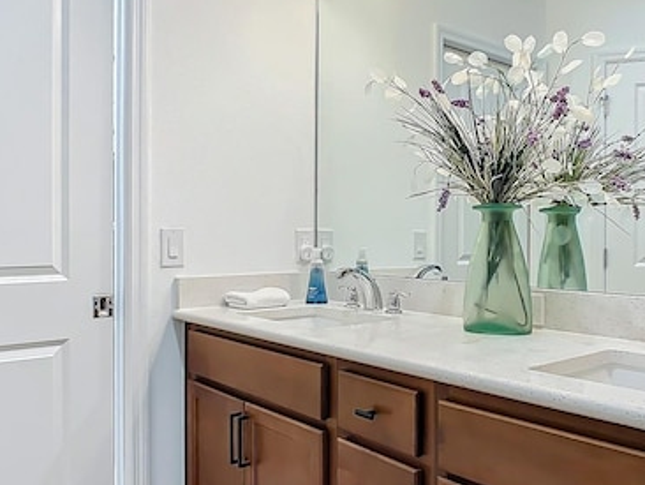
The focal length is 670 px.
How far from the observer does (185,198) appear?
2.12 m

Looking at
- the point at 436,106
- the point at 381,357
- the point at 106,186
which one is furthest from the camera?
the point at 106,186

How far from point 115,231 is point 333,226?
0.75m

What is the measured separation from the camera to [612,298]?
5.02ft

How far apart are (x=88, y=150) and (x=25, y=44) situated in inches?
12.9

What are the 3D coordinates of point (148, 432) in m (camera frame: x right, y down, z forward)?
(-0.52, 0.57, 2.06)

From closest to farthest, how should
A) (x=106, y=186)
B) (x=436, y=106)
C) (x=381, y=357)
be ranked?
(x=381, y=357) → (x=436, y=106) → (x=106, y=186)

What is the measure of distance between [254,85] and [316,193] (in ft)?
1.44

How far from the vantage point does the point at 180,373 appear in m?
2.12

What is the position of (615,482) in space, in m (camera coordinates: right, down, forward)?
(0.41, 0.34, 0.93)

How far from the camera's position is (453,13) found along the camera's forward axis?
1.99m

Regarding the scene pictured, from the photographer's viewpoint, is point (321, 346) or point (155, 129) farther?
point (155, 129)

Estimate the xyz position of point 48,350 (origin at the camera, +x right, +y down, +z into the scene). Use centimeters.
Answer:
(-77, 30, 196)

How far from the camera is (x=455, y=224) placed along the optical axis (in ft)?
6.52

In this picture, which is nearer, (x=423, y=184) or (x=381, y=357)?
(x=381, y=357)

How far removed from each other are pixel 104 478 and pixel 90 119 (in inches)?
41.9

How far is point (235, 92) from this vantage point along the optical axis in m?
2.22

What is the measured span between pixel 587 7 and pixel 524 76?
229mm

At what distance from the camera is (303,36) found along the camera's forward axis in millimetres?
2389

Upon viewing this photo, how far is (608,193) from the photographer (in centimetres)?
158

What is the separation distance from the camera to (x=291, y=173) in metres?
2.36

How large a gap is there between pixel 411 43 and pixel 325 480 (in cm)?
137

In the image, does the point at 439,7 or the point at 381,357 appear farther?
the point at 439,7
